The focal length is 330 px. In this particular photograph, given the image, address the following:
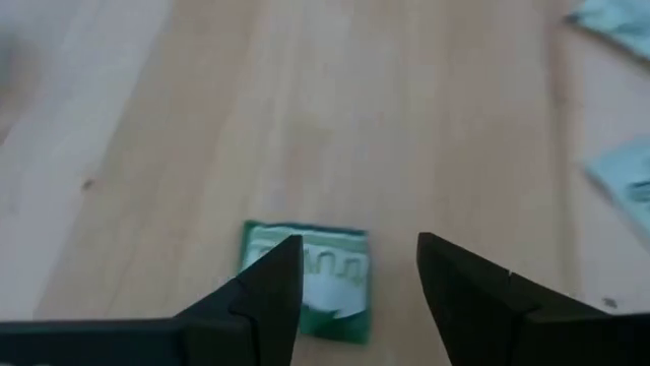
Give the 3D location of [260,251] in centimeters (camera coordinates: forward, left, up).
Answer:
(12.5, 2.6, -2.5)

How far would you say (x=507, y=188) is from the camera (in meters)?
0.134

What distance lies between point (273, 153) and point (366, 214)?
0.155ft

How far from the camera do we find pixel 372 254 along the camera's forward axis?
0.126m

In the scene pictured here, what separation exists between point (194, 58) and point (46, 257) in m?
0.106

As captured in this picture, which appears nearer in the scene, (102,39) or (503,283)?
(503,283)

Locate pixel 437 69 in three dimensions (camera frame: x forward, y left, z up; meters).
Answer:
(0.154, -0.051, 0.055)

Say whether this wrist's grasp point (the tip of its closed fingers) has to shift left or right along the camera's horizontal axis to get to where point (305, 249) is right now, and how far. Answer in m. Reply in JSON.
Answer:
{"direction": "left", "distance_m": 0.019}

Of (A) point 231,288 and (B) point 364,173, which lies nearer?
(A) point 231,288

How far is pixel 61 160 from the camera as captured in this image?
0.466ft

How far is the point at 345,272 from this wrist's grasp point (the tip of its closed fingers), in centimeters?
1.6

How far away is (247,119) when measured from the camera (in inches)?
5.79

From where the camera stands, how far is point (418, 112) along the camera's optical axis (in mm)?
146

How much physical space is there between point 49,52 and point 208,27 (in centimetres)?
8.0

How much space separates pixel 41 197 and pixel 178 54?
8.7 cm

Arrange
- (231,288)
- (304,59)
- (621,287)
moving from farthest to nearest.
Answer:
(304,59) → (621,287) → (231,288)

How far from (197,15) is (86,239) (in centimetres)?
11.9

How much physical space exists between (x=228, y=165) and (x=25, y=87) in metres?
0.109

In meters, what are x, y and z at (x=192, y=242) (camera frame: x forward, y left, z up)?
(0.129, 0.053, -0.022)

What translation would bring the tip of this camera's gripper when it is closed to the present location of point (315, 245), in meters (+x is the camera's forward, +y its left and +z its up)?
(0.014, 0.015, -0.003)

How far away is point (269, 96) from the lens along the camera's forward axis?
15.1cm

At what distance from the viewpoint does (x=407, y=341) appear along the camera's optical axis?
4.56 inches

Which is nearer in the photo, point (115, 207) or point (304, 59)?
point (115, 207)

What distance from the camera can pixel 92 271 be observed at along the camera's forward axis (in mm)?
126

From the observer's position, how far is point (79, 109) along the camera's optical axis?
151 millimetres

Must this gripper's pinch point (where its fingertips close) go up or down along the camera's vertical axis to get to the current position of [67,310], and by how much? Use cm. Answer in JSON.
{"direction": "down", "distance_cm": 2.7}

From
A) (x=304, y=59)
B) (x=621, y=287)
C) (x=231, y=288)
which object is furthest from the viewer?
(x=304, y=59)
